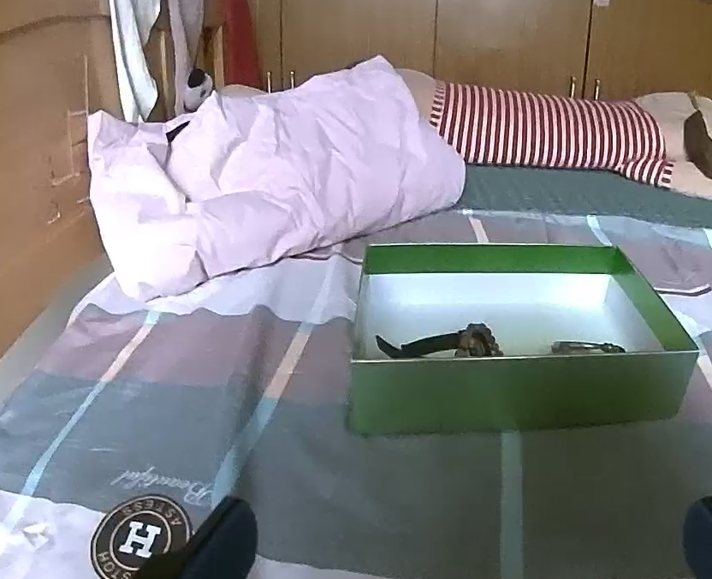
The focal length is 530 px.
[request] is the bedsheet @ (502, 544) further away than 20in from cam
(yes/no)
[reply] No
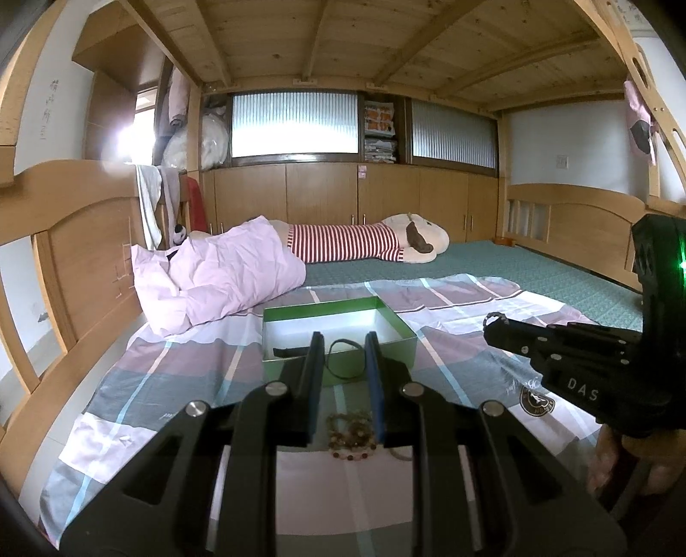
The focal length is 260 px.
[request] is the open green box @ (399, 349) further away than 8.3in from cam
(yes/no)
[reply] Yes
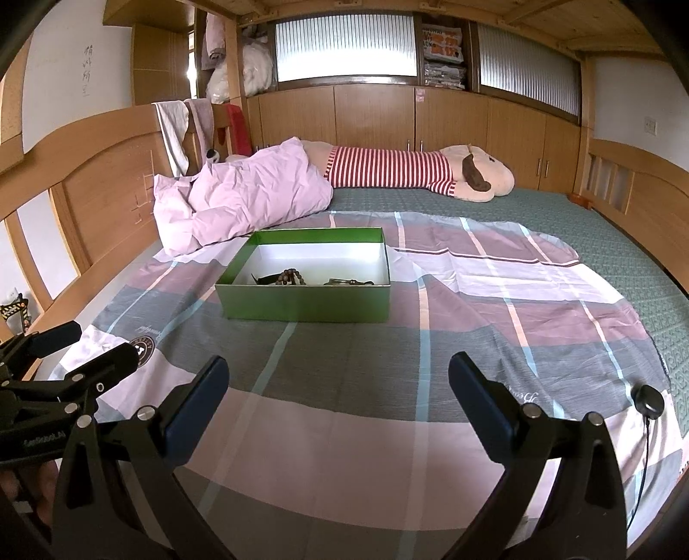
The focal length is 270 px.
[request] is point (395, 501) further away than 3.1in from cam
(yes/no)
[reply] Yes
